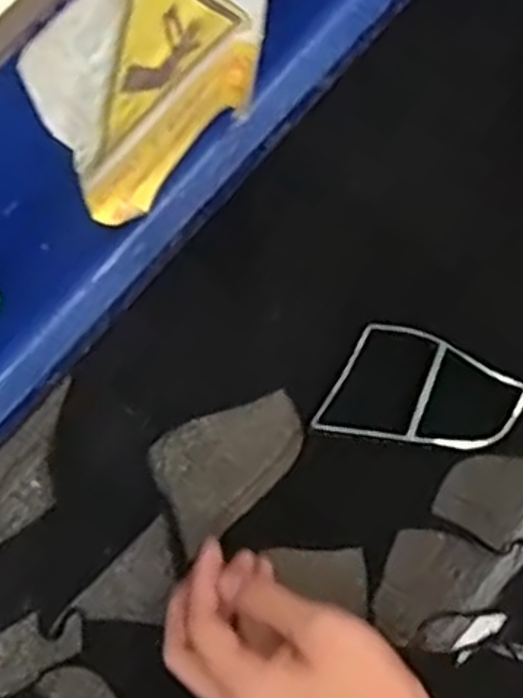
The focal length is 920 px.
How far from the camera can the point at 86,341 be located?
503mm

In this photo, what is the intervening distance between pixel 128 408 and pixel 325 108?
8.58 inches

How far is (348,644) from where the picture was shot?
1.479ft

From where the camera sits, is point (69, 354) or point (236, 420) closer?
point (69, 354)

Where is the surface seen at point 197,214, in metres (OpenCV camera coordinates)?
(-0.036, -0.075, 0.512)

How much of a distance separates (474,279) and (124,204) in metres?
0.22

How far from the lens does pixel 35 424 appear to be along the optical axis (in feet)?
1.89

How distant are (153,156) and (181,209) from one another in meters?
0.04

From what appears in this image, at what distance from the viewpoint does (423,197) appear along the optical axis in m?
0.56

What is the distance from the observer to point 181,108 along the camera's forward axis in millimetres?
457

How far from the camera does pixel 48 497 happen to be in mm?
562

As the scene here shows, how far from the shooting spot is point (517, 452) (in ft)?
1.88

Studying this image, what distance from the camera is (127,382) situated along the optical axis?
566 mm

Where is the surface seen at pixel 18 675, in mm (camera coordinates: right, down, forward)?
(-146, 194, 543)

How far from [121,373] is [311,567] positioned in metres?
0.16

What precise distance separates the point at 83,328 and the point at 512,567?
288 mm

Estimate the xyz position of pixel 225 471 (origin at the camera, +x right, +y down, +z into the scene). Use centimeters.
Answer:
(-2.3, 7.5, 56.2)

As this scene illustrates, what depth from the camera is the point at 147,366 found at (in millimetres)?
570

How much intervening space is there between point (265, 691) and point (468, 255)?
279 mm
